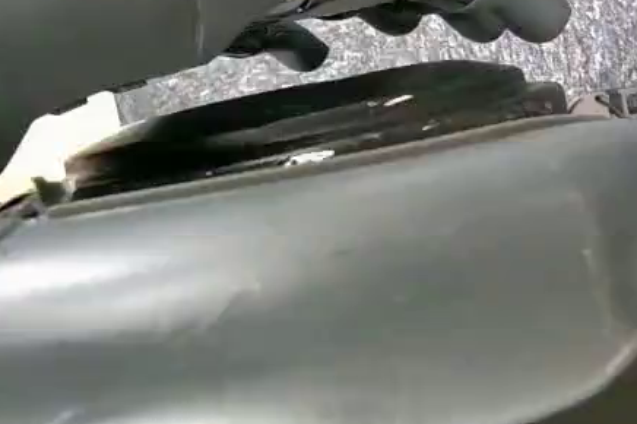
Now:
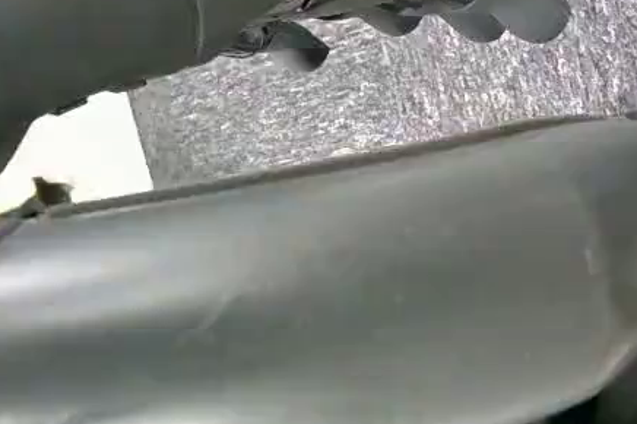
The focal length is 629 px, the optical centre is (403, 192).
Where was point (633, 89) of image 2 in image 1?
[614, 66]
